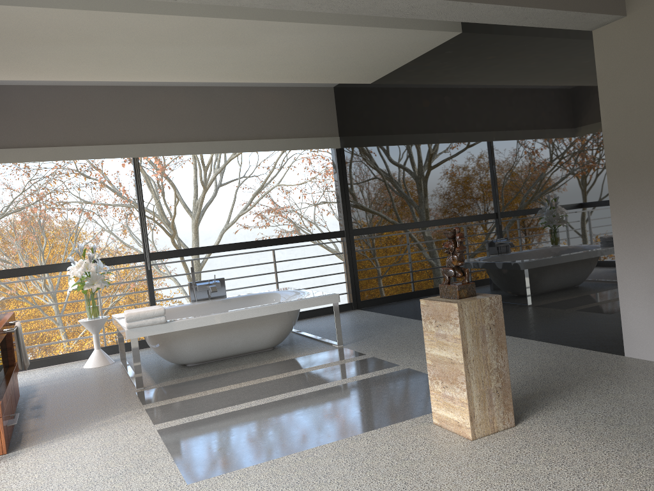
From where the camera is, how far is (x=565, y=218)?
4371 mm

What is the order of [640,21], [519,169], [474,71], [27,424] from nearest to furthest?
[640,21]
[27,424]
[519,169]
[474,71]

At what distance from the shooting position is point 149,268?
6.51 metres

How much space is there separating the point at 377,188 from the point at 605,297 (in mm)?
3231

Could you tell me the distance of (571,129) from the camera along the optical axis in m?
4.23

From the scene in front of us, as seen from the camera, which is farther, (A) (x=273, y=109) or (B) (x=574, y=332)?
(A) (x=273, y=109)

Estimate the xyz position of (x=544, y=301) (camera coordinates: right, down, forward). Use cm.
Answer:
(179, 51, 466)

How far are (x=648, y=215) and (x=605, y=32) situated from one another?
50.8 inches

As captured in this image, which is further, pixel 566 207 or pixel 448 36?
pixel 448 36

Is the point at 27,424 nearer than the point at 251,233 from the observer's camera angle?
Yes

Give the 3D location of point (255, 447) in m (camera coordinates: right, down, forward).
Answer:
(-0.39, 1.13, 3.08)

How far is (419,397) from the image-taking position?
3.63 m

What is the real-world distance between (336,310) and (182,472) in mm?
2727

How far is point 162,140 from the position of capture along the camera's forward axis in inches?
260

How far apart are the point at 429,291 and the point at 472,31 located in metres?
2.65

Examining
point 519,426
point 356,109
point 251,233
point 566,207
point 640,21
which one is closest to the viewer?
point 519,426

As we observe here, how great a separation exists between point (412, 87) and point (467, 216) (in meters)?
1.56

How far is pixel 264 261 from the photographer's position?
8830 millimetres

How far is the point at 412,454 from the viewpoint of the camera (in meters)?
2.76

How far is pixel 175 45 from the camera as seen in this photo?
4700 mm

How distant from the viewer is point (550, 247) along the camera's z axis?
4.54 metres

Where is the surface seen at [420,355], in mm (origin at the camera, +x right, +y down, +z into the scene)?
(779, 964, 4715)

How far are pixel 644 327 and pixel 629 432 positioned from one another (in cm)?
138
